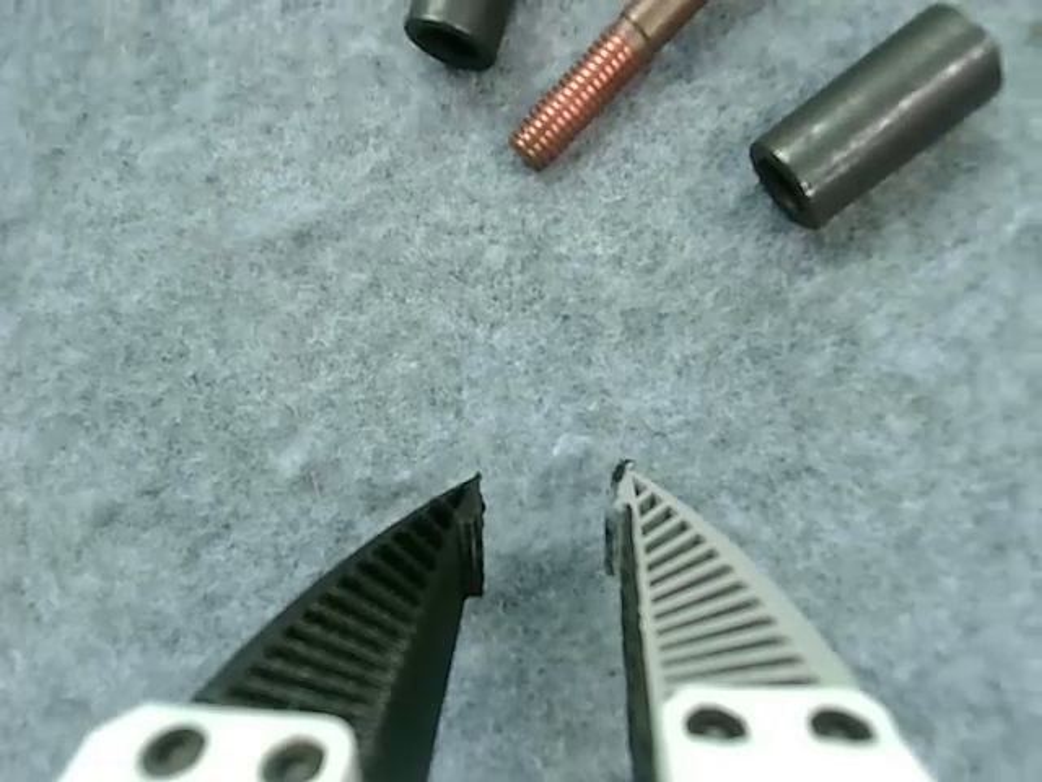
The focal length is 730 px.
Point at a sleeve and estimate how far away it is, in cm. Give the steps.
Position in the image: (875, 113)
Opposite edges: (845, 71), (912, 157)
Size in pixels = sqrt((912 - 845)**2 + (157 - 71)**2) = 109 px
Actual size ~ 1.7 cm
Depth = focal length * actual size / size in pixels = 730 * 1.7 / 109 = 11.4 cm
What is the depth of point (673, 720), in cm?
7.5
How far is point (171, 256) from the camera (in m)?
0.161
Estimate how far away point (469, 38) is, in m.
0.133
